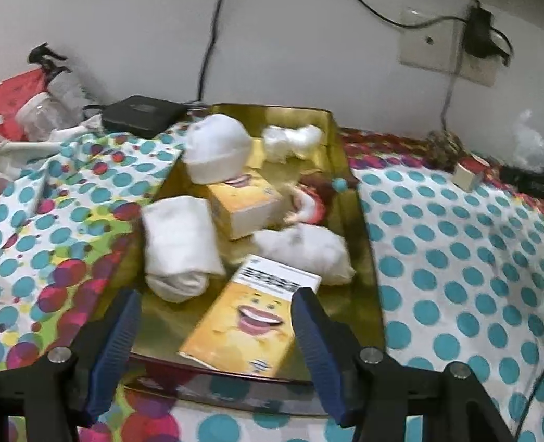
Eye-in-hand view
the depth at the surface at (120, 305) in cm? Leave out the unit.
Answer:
9.3
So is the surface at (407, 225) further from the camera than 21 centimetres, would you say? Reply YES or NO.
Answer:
YES
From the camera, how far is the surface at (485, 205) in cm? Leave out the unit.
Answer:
34.6
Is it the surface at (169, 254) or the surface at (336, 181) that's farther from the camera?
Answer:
surface at (336, 181)
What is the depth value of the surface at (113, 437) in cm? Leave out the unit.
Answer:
14.0
